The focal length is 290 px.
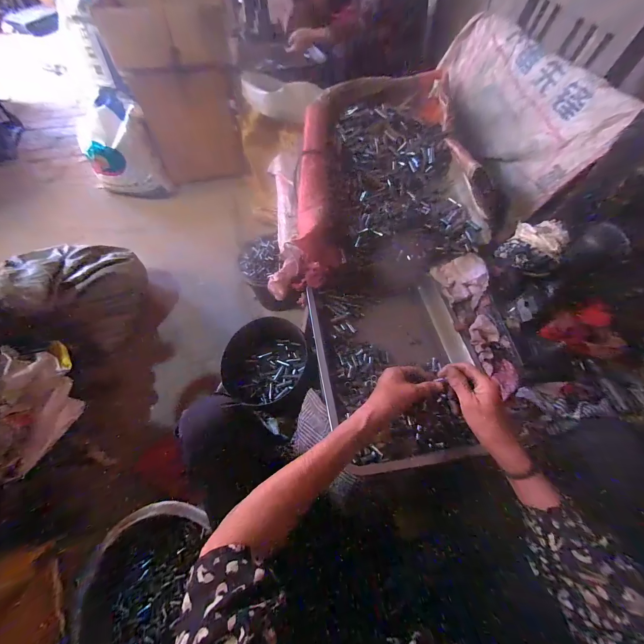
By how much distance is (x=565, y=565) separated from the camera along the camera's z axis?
31.9 centimetres

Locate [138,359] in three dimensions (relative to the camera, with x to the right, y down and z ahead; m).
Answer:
(-0.618, 0.130, 0.947)

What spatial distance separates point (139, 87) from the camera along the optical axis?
1189mm

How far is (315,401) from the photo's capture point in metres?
0.516

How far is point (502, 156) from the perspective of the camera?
23.53 inches

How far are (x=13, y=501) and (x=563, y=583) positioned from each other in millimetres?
1011

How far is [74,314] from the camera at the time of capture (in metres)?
0.801

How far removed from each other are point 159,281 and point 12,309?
50.2cm

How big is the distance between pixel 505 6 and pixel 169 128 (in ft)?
4.498

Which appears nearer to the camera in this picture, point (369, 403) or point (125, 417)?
point (369, 403)

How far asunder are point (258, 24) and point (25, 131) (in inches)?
68.99

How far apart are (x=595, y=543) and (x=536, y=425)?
0.175 meters

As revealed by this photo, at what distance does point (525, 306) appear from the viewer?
50.5 centimetres

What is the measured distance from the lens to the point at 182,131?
135.5 centimetres

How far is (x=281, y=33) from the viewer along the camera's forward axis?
126.8cm

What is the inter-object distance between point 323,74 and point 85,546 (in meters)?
1.956

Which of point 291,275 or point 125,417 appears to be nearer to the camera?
point 291,275

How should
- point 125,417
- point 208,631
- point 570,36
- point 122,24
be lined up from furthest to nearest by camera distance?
point 122,24 > point 125,417 > point 570,36 > point 208,631

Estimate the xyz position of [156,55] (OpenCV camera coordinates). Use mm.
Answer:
(-644, -1036, 1116)

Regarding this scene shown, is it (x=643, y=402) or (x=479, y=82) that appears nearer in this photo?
(x=643, y=402)

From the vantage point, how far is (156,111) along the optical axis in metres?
1.265

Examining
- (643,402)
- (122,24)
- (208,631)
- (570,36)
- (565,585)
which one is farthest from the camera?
(122,24)

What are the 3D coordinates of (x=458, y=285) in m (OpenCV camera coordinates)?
(0.278, -0.072, 0.589)
